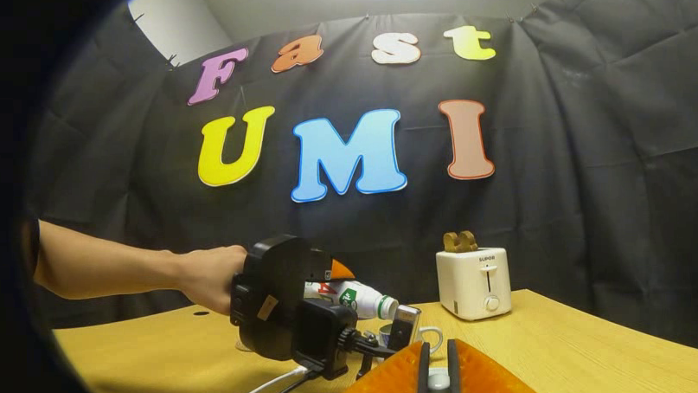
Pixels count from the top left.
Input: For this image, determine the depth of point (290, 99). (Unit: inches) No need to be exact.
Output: Depth: 40 in.
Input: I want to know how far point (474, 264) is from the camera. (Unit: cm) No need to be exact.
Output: The depth is 48 cm.
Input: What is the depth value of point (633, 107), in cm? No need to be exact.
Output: It's roughly 37 cm from the lens.
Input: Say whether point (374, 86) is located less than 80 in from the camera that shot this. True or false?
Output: True
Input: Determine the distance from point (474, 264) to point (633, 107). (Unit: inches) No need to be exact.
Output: Straight line: 25 in.
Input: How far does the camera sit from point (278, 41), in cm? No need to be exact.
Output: Somewhere near 119 cm.
